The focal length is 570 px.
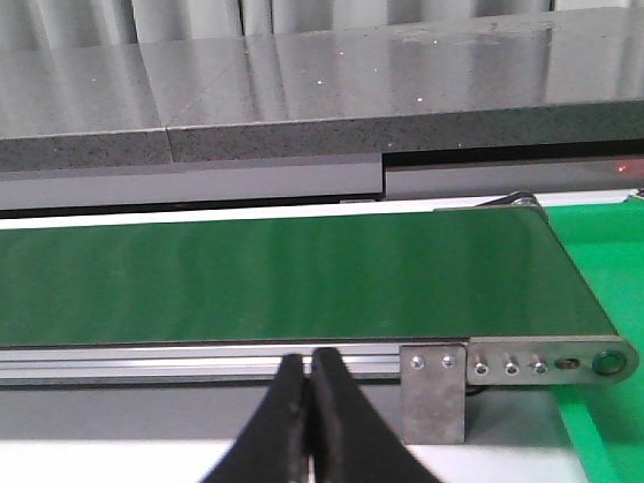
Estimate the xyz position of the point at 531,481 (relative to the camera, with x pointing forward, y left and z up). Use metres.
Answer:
(0.297, -0.107, -0.123)

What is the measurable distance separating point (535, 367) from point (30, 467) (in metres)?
0.284

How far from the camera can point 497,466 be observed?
306 millimetres

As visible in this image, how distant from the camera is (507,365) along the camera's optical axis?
0.287 m

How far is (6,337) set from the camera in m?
0.318

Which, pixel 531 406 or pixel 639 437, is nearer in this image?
pixel 639 437

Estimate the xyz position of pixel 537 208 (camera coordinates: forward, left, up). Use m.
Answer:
(0.414, -0.154, 0.024)

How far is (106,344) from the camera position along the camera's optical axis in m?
0.307

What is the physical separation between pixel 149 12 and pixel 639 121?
0.968m

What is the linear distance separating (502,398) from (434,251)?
3.83 inches

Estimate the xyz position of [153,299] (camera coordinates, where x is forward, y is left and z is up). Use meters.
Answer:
(0.342, 0.102, -0.035)

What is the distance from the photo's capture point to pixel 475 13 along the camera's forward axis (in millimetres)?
1134

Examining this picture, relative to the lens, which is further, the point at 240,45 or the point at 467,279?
the point at 240,45

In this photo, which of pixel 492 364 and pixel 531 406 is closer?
pixel 492 364

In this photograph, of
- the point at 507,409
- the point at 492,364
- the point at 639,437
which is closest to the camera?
the point at 492,364

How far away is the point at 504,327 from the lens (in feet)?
0.966

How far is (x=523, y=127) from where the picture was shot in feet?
1.813

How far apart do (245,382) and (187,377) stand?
6.1cm

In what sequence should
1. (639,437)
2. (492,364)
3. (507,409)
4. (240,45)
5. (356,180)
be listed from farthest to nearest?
1. (240,45)
2. (356,180)
3. (507,409)
4. (639,437)
5. (492,364)

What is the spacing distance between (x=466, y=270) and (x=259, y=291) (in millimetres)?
126

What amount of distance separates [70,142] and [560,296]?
0.504 meters

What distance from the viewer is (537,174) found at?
0.595 m

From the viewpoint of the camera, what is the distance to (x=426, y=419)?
1.026ft
